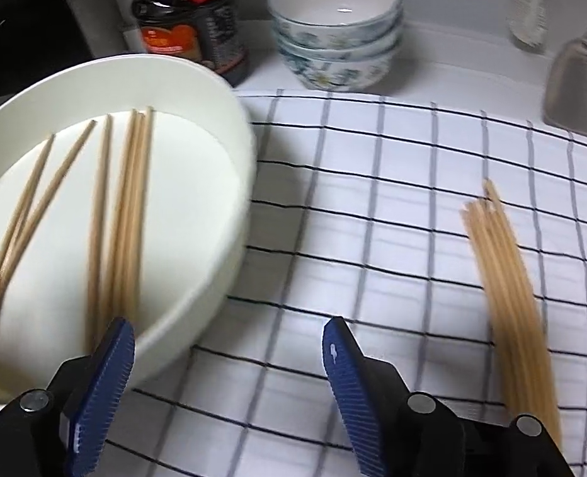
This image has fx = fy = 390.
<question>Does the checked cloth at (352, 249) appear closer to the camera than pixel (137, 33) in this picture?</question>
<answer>yes</answer>
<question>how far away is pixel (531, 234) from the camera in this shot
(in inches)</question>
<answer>10.5</answer>
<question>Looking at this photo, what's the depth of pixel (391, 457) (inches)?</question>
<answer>2.7</answer>
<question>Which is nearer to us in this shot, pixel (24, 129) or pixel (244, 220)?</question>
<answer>pixel (244, 220)</answer>
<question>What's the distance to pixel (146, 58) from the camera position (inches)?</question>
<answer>10.9</answer>
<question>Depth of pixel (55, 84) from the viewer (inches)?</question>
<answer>11.2</answer>
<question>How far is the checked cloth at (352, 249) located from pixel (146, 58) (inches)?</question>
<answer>8.7</answer>
